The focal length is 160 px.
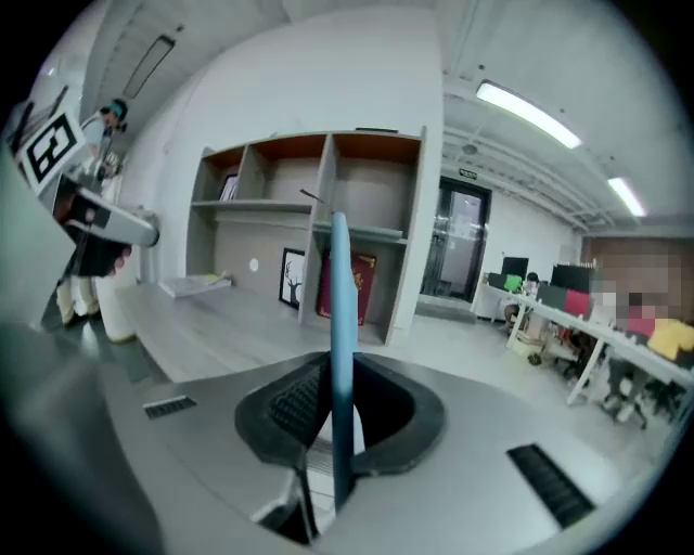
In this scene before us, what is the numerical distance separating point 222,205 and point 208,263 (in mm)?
343

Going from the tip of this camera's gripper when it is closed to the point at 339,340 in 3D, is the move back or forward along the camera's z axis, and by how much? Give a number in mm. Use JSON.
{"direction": "back", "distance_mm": 21}

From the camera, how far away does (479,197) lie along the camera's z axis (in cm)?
255.5

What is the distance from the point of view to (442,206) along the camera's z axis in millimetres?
2762

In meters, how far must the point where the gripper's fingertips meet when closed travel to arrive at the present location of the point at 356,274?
0.389

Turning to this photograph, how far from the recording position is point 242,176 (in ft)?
1.484

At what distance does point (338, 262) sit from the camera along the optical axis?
0.110 metres

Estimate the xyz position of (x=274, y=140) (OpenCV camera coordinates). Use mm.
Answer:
(-229, -431, 407)

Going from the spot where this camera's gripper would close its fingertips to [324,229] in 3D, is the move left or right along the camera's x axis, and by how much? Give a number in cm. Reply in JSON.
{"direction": "left", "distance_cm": 5.0}

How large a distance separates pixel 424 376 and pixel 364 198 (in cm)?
52.4

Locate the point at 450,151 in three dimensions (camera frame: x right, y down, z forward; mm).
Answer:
(1638, -1981, 1967)

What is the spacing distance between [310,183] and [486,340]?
2.894m

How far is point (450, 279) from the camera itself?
9.521ft

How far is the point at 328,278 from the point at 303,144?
0.440 m

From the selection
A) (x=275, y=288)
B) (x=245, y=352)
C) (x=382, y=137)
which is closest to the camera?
(x=245, y=352)

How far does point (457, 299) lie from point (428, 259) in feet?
3.226

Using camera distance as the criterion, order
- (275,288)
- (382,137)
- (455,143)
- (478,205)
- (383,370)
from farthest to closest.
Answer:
(478,205), (455,143), (275,288), (382,137), (383,370)

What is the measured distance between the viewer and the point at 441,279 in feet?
9.657

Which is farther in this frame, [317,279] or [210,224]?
[210,224]

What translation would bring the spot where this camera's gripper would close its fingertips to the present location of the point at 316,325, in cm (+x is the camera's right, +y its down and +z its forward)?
(-8.4, 9.3, 35.8)

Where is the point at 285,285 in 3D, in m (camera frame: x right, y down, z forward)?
(-0.224, 0.035, 0.578)

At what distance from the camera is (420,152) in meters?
0.330

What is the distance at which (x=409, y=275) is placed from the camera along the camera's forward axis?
49.6 cm

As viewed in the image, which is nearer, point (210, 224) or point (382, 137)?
point (382, 137)

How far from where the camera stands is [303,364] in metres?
0.082

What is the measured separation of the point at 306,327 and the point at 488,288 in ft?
10.975

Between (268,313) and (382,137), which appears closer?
(382,137)
